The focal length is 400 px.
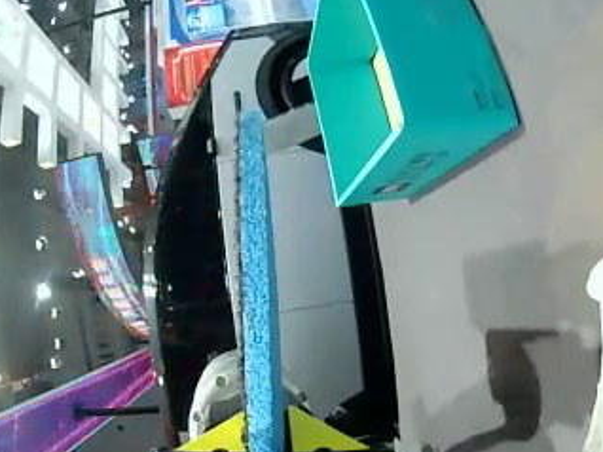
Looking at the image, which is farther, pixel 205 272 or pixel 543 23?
pixel 205 272

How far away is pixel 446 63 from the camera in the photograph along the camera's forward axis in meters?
0.369

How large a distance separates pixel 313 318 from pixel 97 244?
5.045 m

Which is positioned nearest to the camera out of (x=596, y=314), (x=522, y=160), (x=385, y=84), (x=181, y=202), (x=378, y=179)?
(x=596, y=314)

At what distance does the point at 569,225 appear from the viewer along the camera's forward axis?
318 millimetres

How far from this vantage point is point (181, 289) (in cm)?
260.7

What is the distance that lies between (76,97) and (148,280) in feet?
19.100

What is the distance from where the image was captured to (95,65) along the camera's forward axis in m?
6.642

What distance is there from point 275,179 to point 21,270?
5002 millimetres

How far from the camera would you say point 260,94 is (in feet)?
8.991

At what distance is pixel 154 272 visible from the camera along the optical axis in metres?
2.553

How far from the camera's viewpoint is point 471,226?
517 mm

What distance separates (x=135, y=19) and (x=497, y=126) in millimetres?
8452

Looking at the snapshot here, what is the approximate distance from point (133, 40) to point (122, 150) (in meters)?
2.354

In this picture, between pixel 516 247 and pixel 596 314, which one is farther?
pixel 516 247

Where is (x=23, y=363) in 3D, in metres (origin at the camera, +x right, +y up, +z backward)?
(-4.301, -2.052, -4.887)

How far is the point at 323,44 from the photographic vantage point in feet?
2.223

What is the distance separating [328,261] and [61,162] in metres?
5.811

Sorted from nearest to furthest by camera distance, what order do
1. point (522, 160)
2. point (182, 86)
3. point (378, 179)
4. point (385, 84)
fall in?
1. point (522, 160)
2. point (378, 179)
3. point (385, 84)
4. point (182, 86)

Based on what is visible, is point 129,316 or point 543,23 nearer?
point 543,23

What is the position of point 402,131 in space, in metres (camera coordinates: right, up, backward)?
(0.095, 0.088, -0.361)

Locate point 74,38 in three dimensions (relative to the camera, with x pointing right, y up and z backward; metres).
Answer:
(-4.284, 3.777, -6.341)

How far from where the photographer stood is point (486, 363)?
496mm
